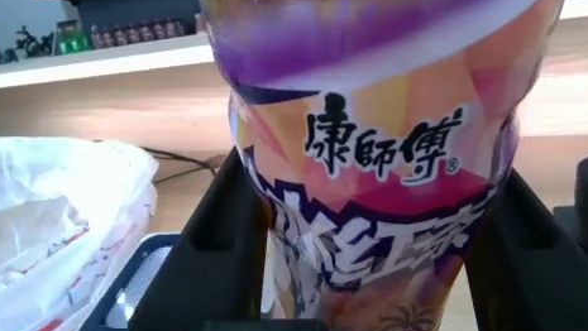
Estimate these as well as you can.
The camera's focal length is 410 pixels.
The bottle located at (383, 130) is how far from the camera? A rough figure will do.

Around 6 centimeters.

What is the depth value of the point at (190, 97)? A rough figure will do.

Around 62 centimeters.

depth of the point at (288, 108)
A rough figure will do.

Around 7 centimeters.

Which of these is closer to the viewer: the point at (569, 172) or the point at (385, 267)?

The point at (385, 267).

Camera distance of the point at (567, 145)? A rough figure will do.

Around 43 centimeters.

